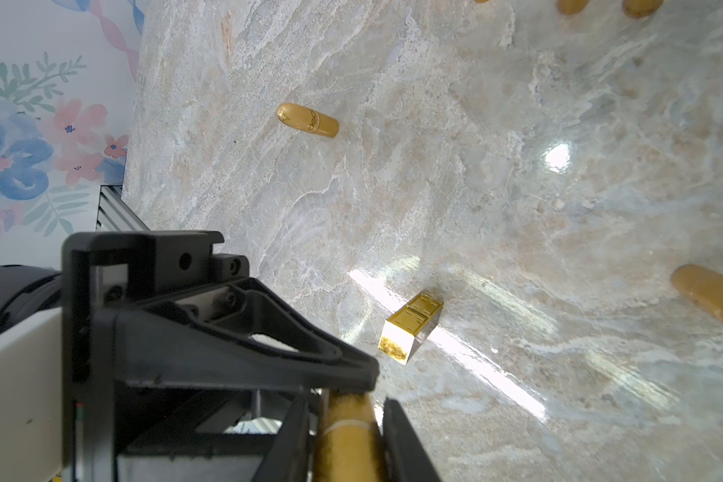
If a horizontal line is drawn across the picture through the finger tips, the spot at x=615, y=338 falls above it.
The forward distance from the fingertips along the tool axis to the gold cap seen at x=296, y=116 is 211 mm.
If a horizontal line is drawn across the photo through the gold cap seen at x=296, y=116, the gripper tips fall below it.
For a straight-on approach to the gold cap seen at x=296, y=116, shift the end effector 47 mm left and 55 mm up.
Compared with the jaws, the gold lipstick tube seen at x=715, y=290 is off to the right.
